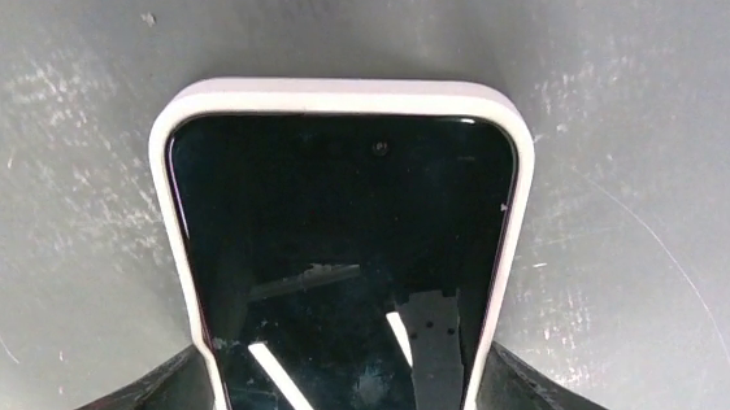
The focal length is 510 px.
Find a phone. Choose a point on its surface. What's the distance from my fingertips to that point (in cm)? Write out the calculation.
Where the fingertips would meet: at (348, 349), depth: about 14.9 cm
Phone: at (342, 214), depth: about 10.8 cm
Forward = object depth - fingertip depth = 10.8 - 14.9 = -4.1 cm
Right of the fingertips: about 0.0 cm
Down from the fingertips: about -3.4 cm
Straight-line distance = sqrt(forward^2 + right^2 + down^2) = sqrt((-4.1)^2 + 0.0^2 + (-3.4)^2) = 5.3 cm
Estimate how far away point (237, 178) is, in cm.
10.3
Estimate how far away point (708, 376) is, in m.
0.159
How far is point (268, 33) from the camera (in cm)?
9.4
